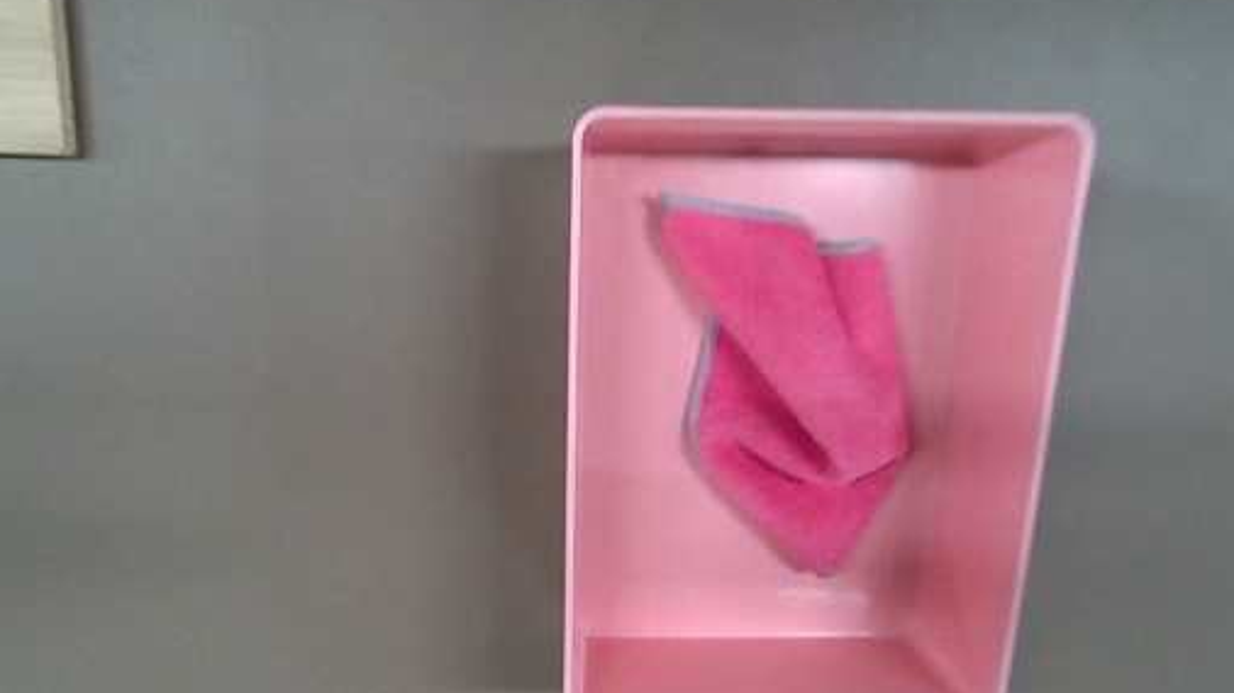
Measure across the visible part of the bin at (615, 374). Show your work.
Physical size: about 25.8 cm
Edges: (570, 420), (1048, 430)
Apparent size = sqrt((1048 - 570)^2 + (430 - 420)^2) = 478 px
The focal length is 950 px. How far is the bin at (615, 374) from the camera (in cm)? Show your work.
Distance from the camera = focal length * physical size / apparent size = 950 * 25.8 / 478 = 51.3 cm
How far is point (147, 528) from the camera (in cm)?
58.1
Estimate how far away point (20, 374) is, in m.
0.554
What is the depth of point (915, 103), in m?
0.523
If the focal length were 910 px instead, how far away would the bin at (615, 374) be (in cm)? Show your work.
Distance from the camera = focal length * physical size / apparent size = 910 * 25.8 / 478 = 49.1 cm
